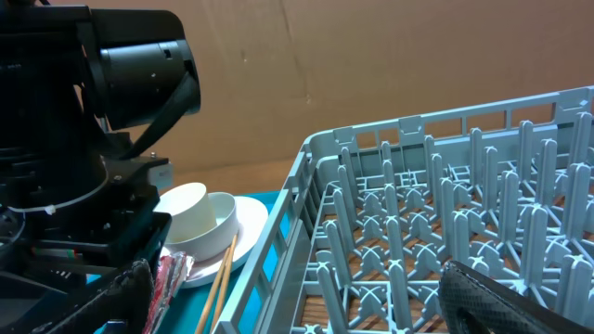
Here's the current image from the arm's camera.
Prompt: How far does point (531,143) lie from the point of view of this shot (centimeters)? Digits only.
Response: 35.8

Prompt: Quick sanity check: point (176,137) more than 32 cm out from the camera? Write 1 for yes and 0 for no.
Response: 1

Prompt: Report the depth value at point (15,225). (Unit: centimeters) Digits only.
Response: 17.9

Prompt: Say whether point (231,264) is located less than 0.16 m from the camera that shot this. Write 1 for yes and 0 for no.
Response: 0

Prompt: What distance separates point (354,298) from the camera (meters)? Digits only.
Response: 0.286

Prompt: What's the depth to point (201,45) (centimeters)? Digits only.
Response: 60.0

